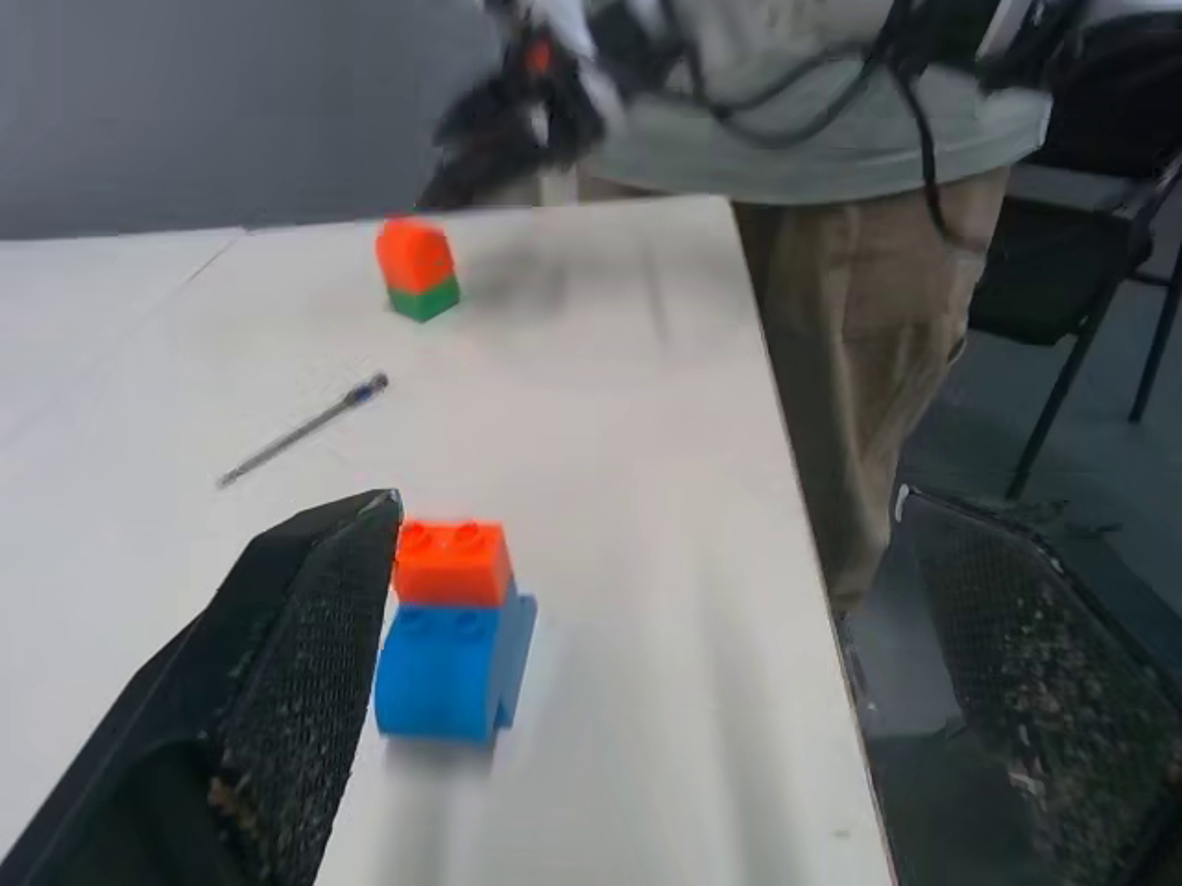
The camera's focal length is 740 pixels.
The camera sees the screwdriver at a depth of 38cm.
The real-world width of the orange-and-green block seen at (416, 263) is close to 4cm.
